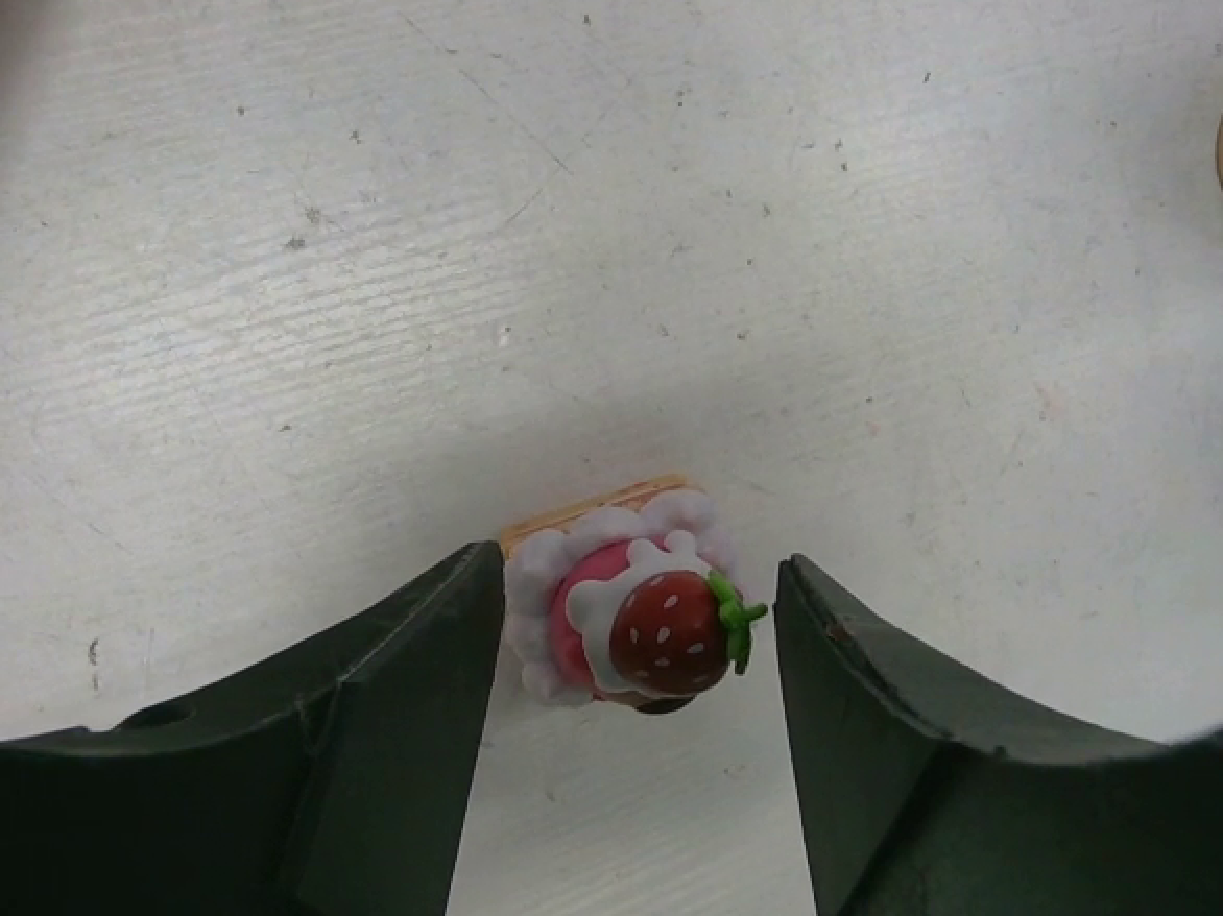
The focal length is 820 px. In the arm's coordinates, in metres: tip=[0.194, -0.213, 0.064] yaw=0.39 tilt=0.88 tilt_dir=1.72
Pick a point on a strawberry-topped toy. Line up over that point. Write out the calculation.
Strawberry-topped toy: at (629, 612)
Going straight down, the gripper lands at: (635, 569)
Offset right in the image ≈ -0.005 m
Offset up in the image ≈ -0.006 m
Image right, in the arm's axes = (cos(yaw), sin(yaw)) = (cos(0.39), sin(0.39)) = (0.925, 0.380)
Image up, in the arm's axes = (-sin(yaw), cos(yaw)) = (-0.380, 0.925)
Move = offset right * image right + offset up * image up = -0.005 * (0.925, 0.380) + (-0.006) * (-0.380, 0.925) = (-0.002, -0.007) m
Goal = tip + move = (0.194, -0.213) + (-0.002, -0.007) = (0.192, -0.220) m
Distance to move = sqrt((-0.002)^2 + (-0.007)^2) = 0.007 m
Lined up before the move (within 0.02 m)? 0.007 < 0.02, so yes
